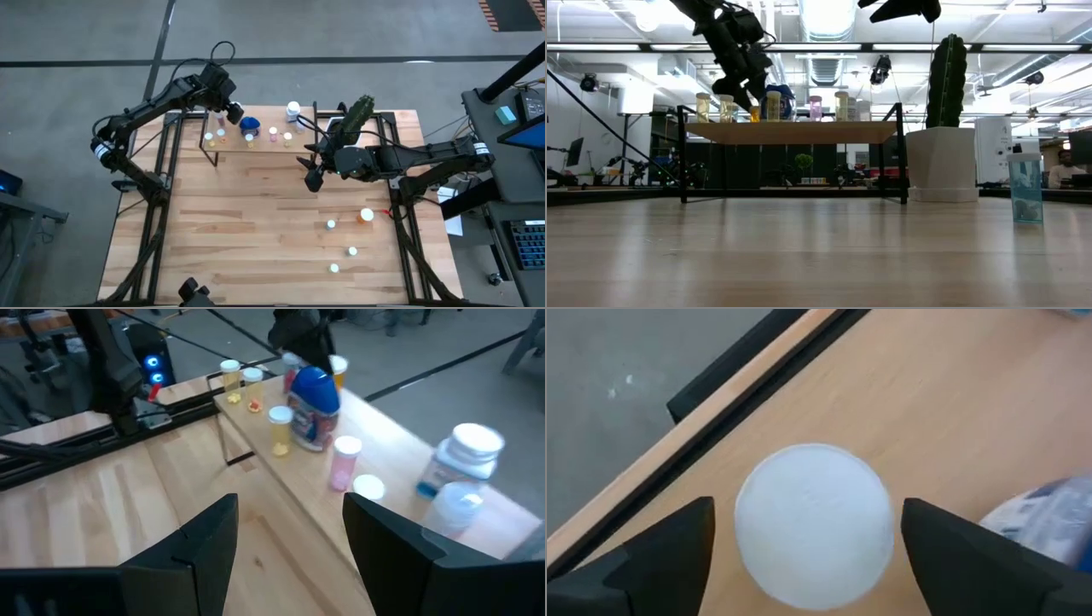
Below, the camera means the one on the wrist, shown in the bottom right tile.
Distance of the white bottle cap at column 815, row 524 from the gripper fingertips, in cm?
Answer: 0.6
